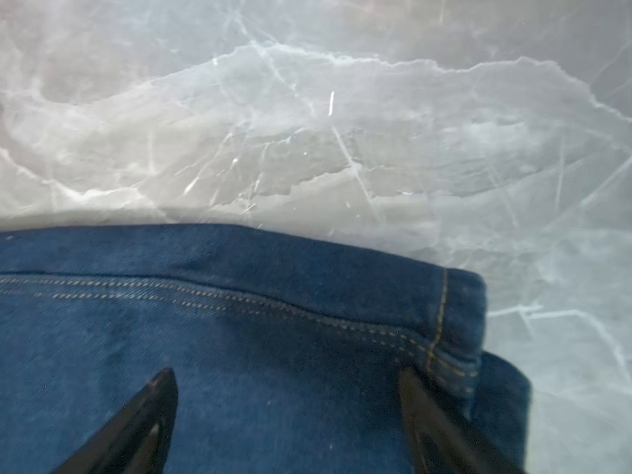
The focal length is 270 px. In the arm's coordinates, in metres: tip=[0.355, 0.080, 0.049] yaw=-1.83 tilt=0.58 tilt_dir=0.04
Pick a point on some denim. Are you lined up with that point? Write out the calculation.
Denim: at (285, 324)
Spot straight below the gripper: (298, 348)
Gap right in the image ≈ -0.006 m
Gap up in the image ≈ 0.010 m
Image right, in the arm's axes = (cos(yaw), sin(yaw)) = (cos(-1.83), sin(-1.83)) = (-0.256, -0.967)
Image up, in the arm's axes = (-sin(yaw), cos(yaw)) = (0.967, -0.256)
Move = gap right × image right + gap up × image up = -0.006 × (-0.256, -0.967) + 0.010 × (0.967, -0.256) = (0.011, 0.003) m
New position = tip + move = (0.355, 0.080) + (0.011, 0.003) = (0.366, 0.083) m
Distance to move = √(0.011² + 0.003²) = 0.011 m
Lined up (within 0.02 m)? 0.011 < 0.02, so yes
